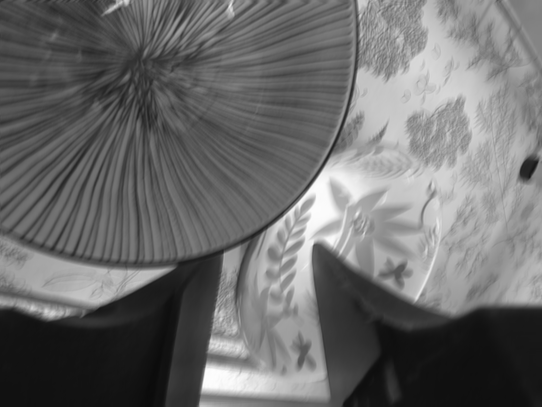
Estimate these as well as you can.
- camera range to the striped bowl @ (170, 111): 12.2cm
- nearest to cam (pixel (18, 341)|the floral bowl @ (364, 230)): pixel (18, 341)
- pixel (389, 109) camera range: 20.7cm
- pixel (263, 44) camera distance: 11.3cm
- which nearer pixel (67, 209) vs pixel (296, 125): pixel (67, 209)
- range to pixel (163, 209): 10.7cm
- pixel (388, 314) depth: 7.2cm
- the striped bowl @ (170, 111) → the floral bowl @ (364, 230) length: 13.5cm
